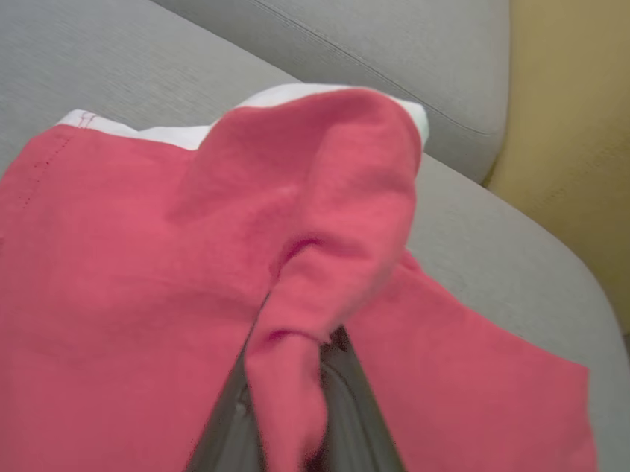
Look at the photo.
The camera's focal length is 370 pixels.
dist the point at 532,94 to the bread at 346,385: Can't see any bread.
garment (x, y): 100,284
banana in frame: No.
